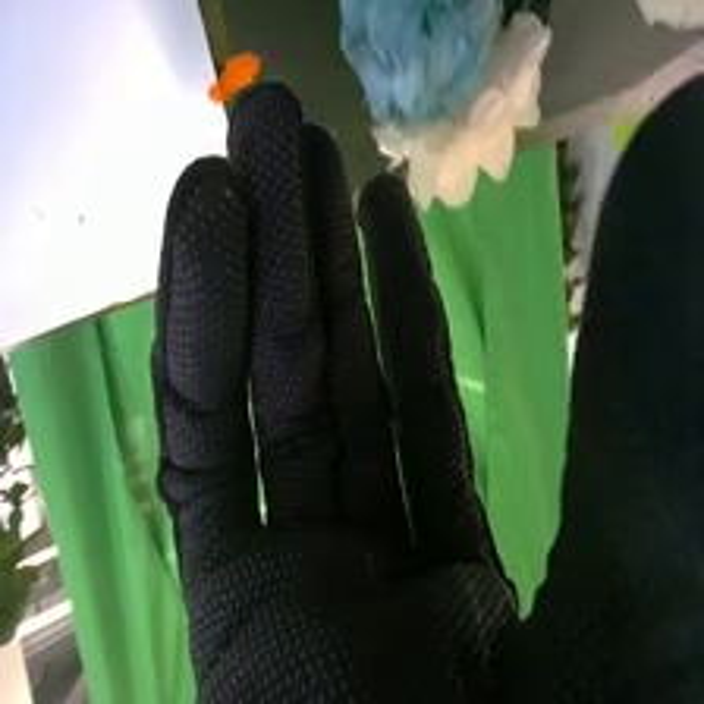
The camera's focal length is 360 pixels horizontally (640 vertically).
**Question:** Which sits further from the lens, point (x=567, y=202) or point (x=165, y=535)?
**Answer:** point (x=567, y=202)

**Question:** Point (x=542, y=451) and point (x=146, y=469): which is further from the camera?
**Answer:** point (x=542, y=451)

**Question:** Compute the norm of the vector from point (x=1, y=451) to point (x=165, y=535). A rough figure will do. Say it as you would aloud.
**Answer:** one hundred ninety-eight centimetres

